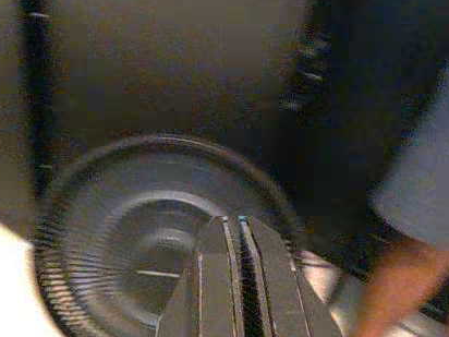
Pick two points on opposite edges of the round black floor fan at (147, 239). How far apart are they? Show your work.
True span ≈ 30.4 cm
Endpoints: (55, 320), (241, 157)
Span in the image = sqrt((241 - 55)^2 + (320 - 157)^2) = 247 px
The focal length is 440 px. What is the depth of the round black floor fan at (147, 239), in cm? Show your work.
Depth = focal length * true span / span in the image = 440 * 30.4 / 247 = 54.2 cm
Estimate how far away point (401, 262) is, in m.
0.828
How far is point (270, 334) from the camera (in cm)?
7.3
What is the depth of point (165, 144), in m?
0.497
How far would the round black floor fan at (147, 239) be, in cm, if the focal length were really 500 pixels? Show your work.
Depth = focal length * true span / span in the image = 500 * 30.4 / 247 = 61.5 cm
